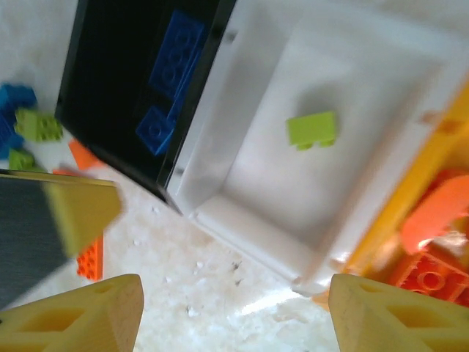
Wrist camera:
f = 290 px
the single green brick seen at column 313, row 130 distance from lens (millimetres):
198
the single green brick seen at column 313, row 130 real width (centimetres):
2.1
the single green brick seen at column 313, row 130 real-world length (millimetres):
33
